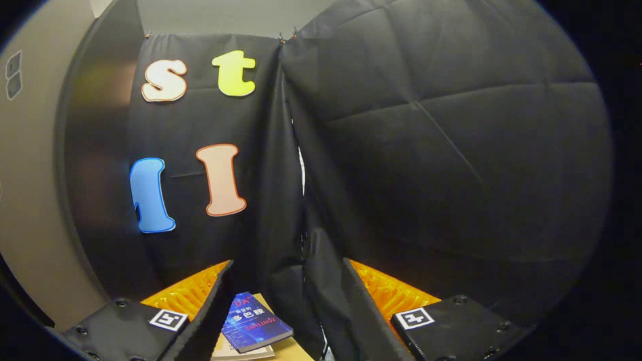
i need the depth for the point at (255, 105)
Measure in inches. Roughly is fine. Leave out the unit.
35
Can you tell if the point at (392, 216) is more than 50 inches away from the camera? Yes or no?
No
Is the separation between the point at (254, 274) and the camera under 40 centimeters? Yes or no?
No
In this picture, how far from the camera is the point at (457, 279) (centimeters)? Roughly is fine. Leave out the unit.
38
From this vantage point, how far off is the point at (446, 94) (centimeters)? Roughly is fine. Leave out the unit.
36
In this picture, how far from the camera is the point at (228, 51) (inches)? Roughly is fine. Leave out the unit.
31
